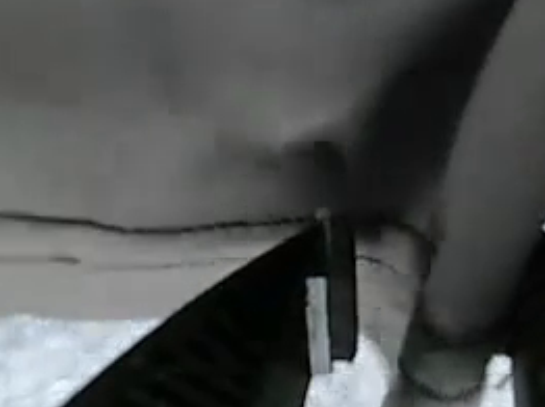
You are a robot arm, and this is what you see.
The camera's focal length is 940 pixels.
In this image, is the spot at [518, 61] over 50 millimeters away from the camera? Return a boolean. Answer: true
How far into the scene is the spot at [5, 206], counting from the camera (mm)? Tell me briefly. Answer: Maybe 140 millimeters.
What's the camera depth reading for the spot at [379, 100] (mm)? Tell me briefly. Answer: Maybe 132 millimeters.
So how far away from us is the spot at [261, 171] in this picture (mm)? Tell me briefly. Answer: Approximately 139 millimeters.
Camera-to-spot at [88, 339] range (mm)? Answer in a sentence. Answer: Its depth is about 159 millimeters.
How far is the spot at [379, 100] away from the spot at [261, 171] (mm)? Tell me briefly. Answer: Roughly 20 millimeters.
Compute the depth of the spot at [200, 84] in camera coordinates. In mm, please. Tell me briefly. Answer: Roughly 131 millimeters from the viewpoint.
